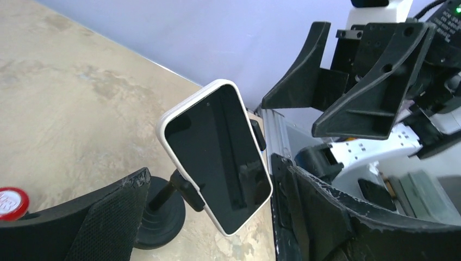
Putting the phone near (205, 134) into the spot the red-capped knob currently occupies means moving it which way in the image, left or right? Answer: left
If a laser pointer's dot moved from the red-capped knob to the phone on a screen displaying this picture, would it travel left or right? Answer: right
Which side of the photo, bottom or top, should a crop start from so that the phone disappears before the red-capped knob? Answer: top
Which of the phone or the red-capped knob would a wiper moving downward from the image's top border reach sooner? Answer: the phone
